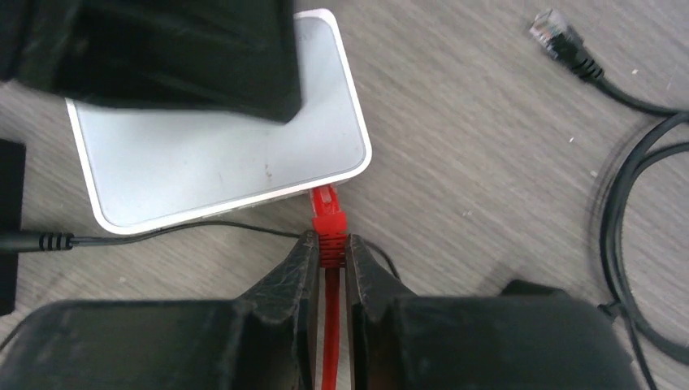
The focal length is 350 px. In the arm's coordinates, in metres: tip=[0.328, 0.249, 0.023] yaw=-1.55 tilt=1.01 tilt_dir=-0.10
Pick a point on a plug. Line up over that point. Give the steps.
Plug: pixel (551, 30)
Spot straight below the gripper: (333, 241)
Error right in the image ≈ 0.107 m
Error up in the image ≈ 0.102 m
Image right, in the arm's axes = (cos(yaw), sin(yaw)) = (cos(-1.55), sin(-1.55)) = (0.021, -1.000)
Image up, in the arm's axes = (-sin(yaw), cos(yaw)) = (1.000, 0.021)
Move = error right × image right + error up × image up = 0.107 × (0.021, -1.000) + 0.102 × (1.000, 0.021) = (0.104, -0.105) m
Target = tip + move = (0.328, 0.249) + (0.104, -0.105) = (0.432, 0.144) m
Length of the move = √(0.104² + (-0.105)²) = 0.148 m
Lined up before the move (within 0.02 m)? 0.148 ≥ 0.02, so no
